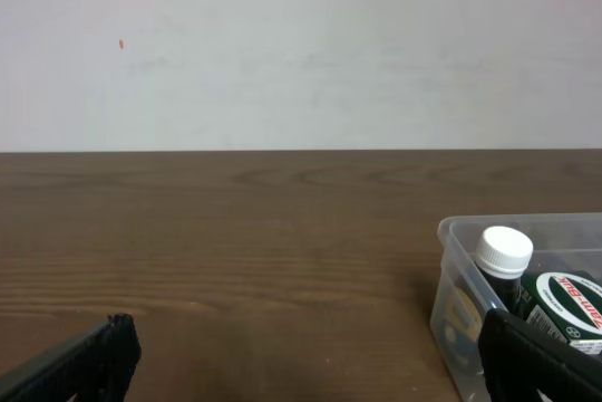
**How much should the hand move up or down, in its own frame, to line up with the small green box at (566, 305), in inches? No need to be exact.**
Move the gripper 4 in down.

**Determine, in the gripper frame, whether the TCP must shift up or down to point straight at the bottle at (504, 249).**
The gripper should go down.

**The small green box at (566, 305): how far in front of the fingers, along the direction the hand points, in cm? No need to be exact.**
12 cm along the approach axis.

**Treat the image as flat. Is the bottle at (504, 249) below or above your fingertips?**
In the image, the bottle at (504, 249) is above the fingertips.

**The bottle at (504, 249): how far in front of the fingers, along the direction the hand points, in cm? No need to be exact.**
12 cm along the approach axis.

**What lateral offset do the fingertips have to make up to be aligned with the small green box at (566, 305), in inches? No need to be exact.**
Estimate: 7 in right.

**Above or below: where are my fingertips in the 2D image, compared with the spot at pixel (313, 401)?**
The fingertips appear above the spot at pixel (313, 401) in the 2D image.

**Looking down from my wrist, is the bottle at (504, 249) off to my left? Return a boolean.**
False

